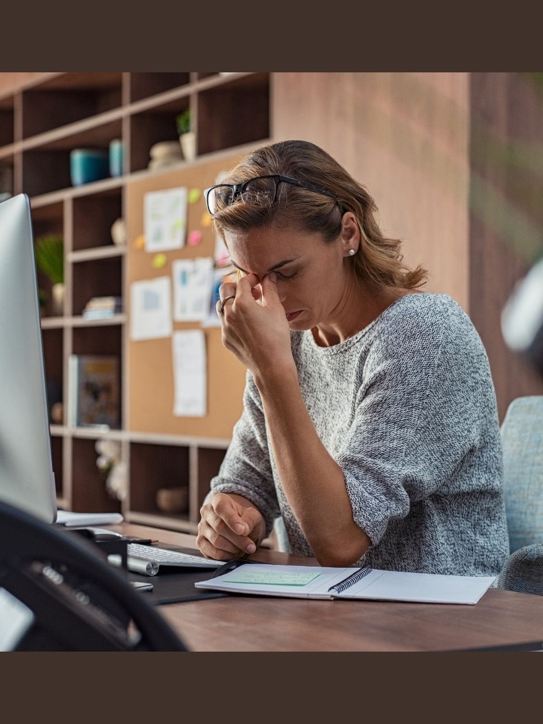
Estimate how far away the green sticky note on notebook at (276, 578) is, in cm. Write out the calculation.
Endpoints: (222, 575), (315, 578)
True size ≈ 10.7 cm
Size in the image = √((315 - 222)² + (578 - 575)²) = 93 px
Focal length ≈ 1030 px
Distance = focal length · true size / size in the image = 1030 · 10.7 / 93 = 118.5 cm
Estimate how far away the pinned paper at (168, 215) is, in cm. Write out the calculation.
Endpoints: (165, 189), (165, 251)
True size ≈ 21.8 cm
Size in the image = 251 - 189 = 62 px
Distance = focal length · true size / size in the image = 1030 · 21.8 / 62 = 362.2 cm
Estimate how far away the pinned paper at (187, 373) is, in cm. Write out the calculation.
Endpoints: (188, 329), (191, 417)
True size ≈ 29.6 cm
Size in the image = √((191 - 188)² + (417 - 329)²) = 88 px
Distance = focal length · true size / size in the image = 1030 · 29.6 / 88 = 346.5 cm
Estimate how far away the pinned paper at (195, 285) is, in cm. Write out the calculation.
Endpoints: (193, 258), (193, 322)
True size ≈ 21.3 cm
Size in the image = 322 - 258 = 64 px
Distance = focal length · true size / size in the image = 1030 · 21.3 / 64 = 342.8 cm
